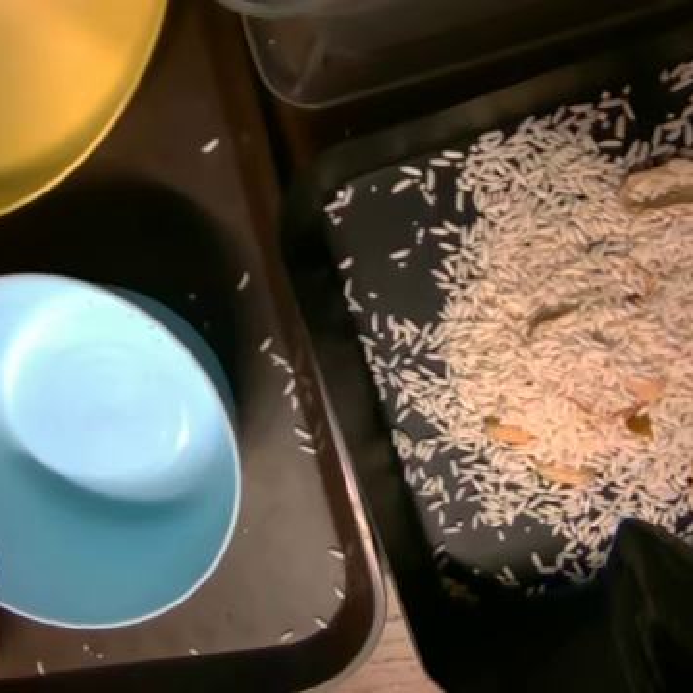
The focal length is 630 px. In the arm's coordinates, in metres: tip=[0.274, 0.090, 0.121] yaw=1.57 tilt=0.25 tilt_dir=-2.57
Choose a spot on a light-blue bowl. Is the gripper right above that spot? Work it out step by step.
Light-blue bowl: pixel (58, 410)
Where the gripper would land: (341, 370)
Offset right in the picture ≈ -0.110 m
Offset up in the picture ≈ -0.024 m
Picture right, in the arm's axes = (cos(yaw), sin(yaw)) = (cos(1.57), sin(1.57)) = (0.001, 1.000)
Picture up, in the arm's axes = (-sin(yaw), cos(yaw)) = (-1.000, 0.001)
Move = offset right × picture right + offset up × picture up = -0.110 × (0.001, 1.000) + (-0.024) × (-1.000, 0.001) = (0.024, -0.110) m
New position = tip + move = (0.274, 0.090) + (0.024, -0.110) = (0.298, -0.020) m
Distance to move = √(0.024² + (-0.110)²) = 0.113 m
Lined up (within 0.02 m)? 0.113 ≥ 0.02, so no
